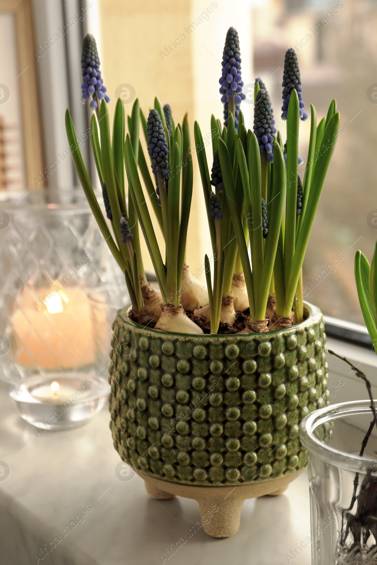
Would you say the glass candle holder seen at (59, 399) is behind the ceramic pot rim seen at (264, 336), depth-wise, from the camera's view? Write 1 for yes and 0 for no.
=> 1
Give me the depth of the point at (169, 470).
=> Relative to the camera, the point at (169, 470) sits at a depth of 18.3 in.
Would you say the green leaf seen at (311, 205) sits under 29 in away from the camera? Write 1 for yes and 0 for no.
=> 1
Can you tell how far the green ceramic pot is from the camera?
=> From where the picture was taken, the green ceramic pot is about 17.7 in away.
